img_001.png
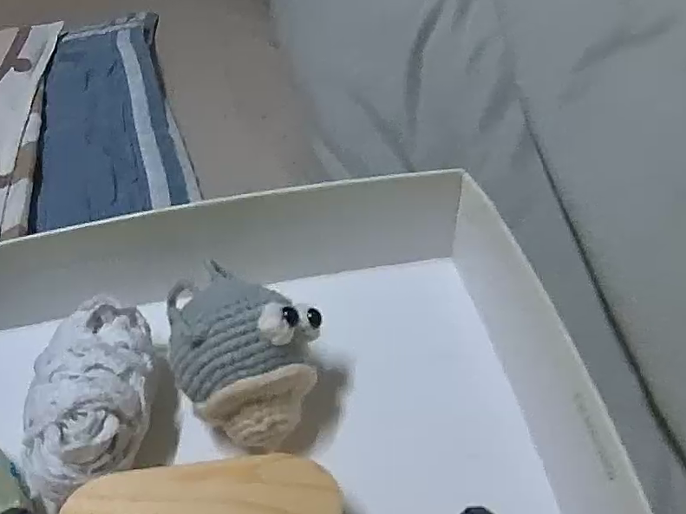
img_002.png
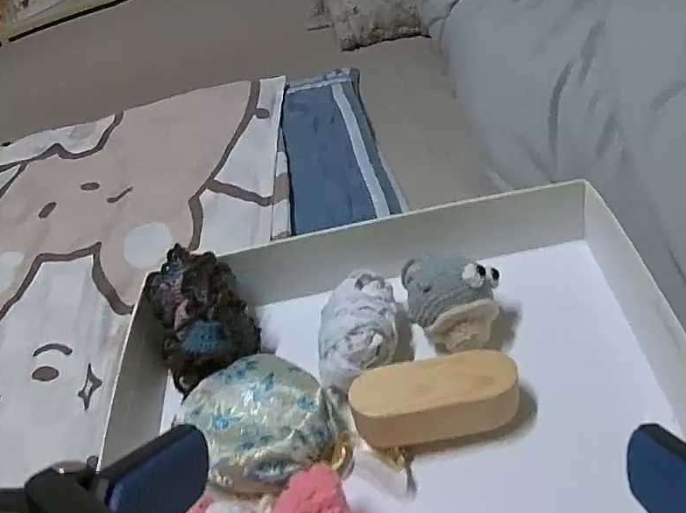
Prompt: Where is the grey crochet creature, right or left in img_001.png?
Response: left

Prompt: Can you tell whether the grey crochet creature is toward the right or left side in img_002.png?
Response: right

